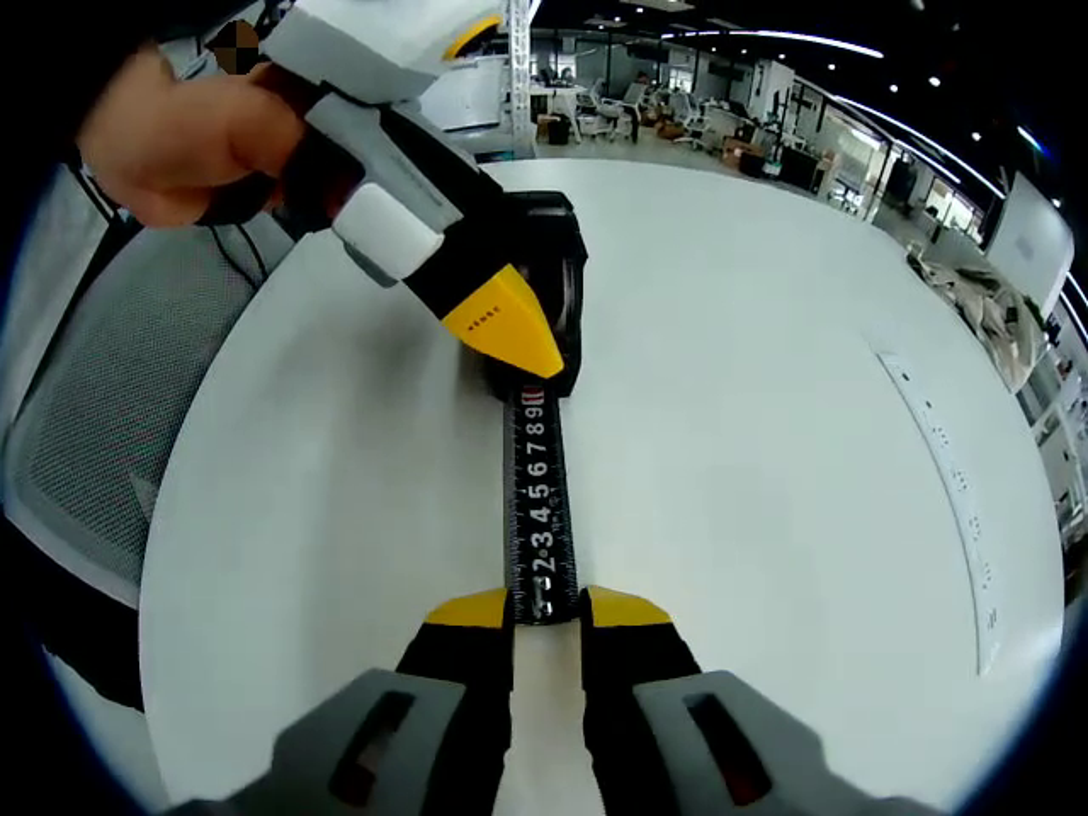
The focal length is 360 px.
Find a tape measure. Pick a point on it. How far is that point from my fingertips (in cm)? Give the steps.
Where the fingertips would meet: at (561, 583), depth ≈ 12.5 cm
Tape measure: at (541, 573), depth ≈ 11.3 cm
Forward = object depth − fingertip depth = 11.3 − 12.5 = -1.2 cm
Right of the fingertips ≈ -0.7 cm
Down from the fingertips ≈ -1.0 cm
Total distance = √(forward² + right² + down²) = √((-1.2)² + (-0.7)² + (-1.0)²) = 1.7 cm
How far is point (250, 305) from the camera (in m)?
0.253
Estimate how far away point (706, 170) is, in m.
2.830
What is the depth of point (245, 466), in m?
0.153
